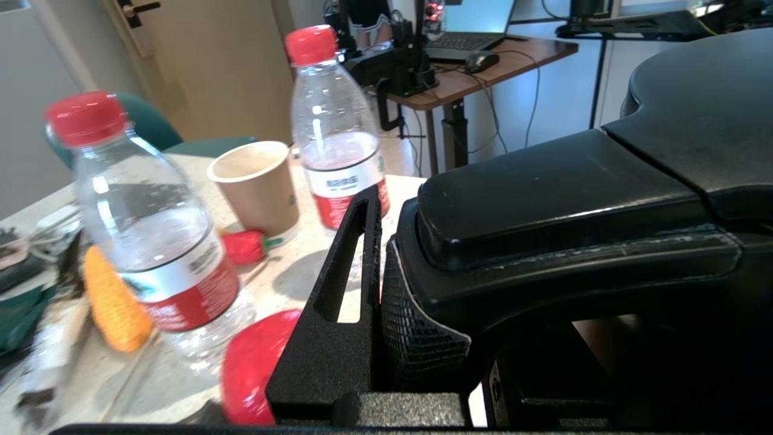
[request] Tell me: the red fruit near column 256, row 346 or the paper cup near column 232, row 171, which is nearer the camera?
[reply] red fruit
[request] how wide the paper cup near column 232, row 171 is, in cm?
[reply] 6.5
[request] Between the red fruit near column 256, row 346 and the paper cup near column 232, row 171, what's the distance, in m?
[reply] 0.229
